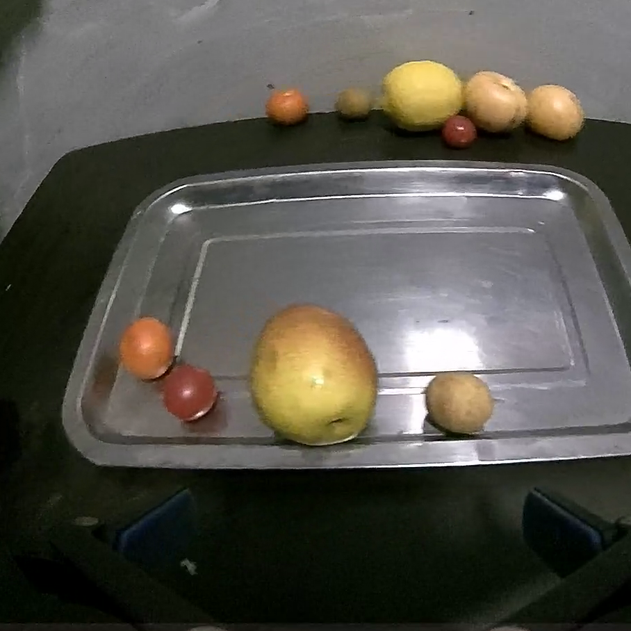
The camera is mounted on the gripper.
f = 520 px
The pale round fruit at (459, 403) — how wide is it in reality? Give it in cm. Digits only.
2.9
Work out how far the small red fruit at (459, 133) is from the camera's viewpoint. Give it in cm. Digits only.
33.1
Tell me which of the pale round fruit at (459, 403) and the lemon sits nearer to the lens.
pale round fruit
